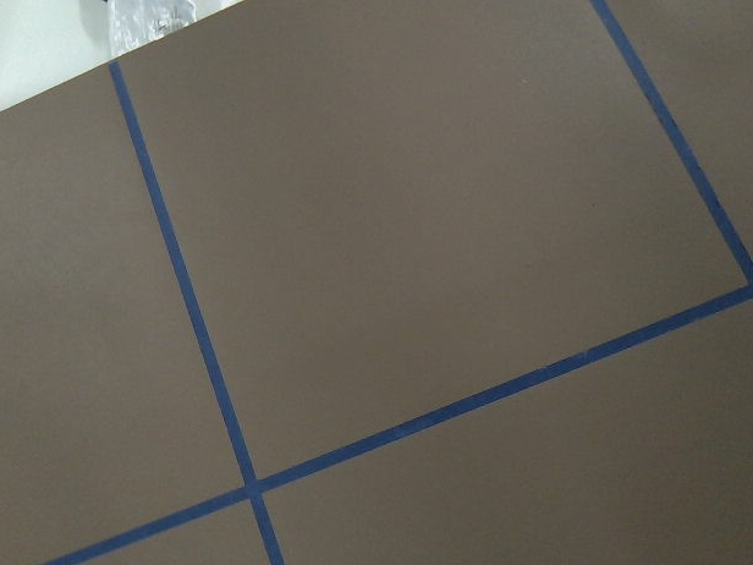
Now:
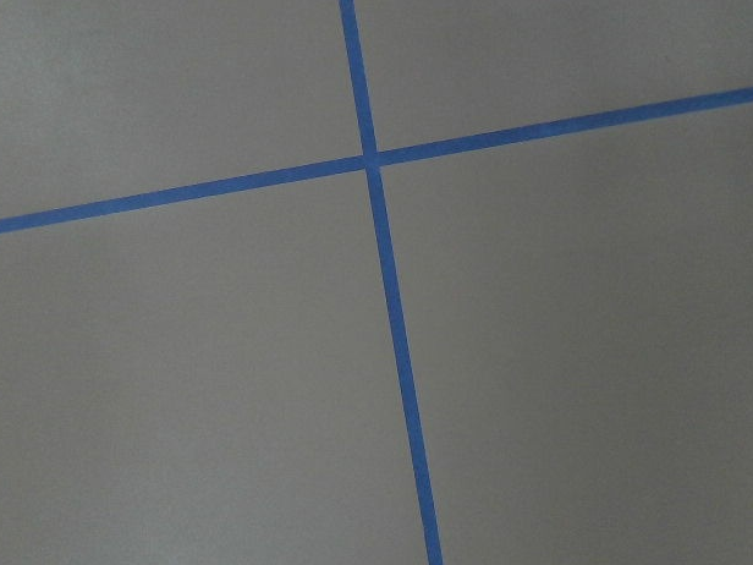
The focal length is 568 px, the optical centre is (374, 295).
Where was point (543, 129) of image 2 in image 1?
[396, 431]
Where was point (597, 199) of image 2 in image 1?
[458, 488]
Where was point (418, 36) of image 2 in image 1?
[274, 371]
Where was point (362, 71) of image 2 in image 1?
[232, 411]
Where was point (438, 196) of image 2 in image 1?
[317, 511]
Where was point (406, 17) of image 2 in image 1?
[261, 357]
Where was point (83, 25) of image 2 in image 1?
out of view
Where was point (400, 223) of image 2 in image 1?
[288, 543]
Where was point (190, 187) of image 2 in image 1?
[100, 544]
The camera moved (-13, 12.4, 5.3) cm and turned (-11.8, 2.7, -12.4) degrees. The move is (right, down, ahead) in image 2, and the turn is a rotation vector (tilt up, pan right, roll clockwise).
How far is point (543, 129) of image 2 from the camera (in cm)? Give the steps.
Same point in image 1: (396, 431)
Lens distortion: small
With the camera's turn undone = (396, 431) rotated by (11.8, -2.7, 12.4) degrees = (353, 311)
Parallax in x = 353 - 543 = -190 px
Pixels from centre = 353 - 374 = -21 px
Depth = (focal length × move right - pixels from centre × move ahead) / parallax = (568 × (-13) - (-21) × 5.3) / (-190) = (-7384 - (-111.3)) / (-190) = -7272.7 / (-190) = 38.3 cm
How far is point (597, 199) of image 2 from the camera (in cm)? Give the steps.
Same point in image 1: (458, 488)
Lens distortion: small
With the camera's turn undone = (458, 488) rotated by (11.8, -2.7, 12.4) degrees = (399, 374)
Parallax in x = 399 - 597 = -198 px
Pixels from centre = 399 - 374 = 25 px
Depth = (focal length × move right - pixels from centre × move ahead) / parallax = (568 × (-13) - 25 × 5.3) / (-198) = (-7384 - 132.5) / (-198) = -7516.5 / (-198) = 38.0 cm
